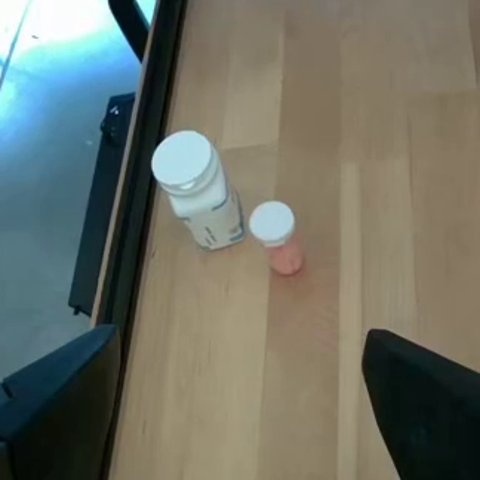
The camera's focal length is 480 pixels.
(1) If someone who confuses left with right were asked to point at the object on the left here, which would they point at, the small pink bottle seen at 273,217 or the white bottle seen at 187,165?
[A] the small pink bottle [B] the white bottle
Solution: A
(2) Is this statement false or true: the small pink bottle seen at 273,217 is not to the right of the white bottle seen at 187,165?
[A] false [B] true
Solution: A
